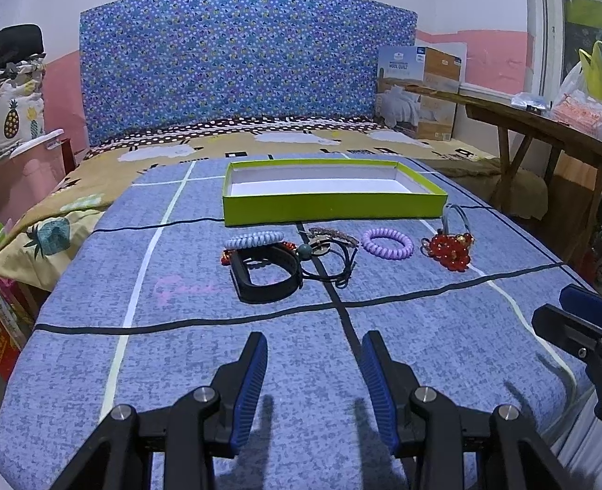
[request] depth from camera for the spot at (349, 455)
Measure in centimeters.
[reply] 10.9 centimeters
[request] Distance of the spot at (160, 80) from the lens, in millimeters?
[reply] 1188 millimeters
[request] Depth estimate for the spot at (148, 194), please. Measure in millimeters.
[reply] 394 millimeters
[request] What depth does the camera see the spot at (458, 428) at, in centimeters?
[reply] 5.6 centimeters
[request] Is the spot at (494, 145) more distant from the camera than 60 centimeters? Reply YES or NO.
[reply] YES
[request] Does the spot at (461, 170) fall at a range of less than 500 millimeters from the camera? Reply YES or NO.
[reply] NO
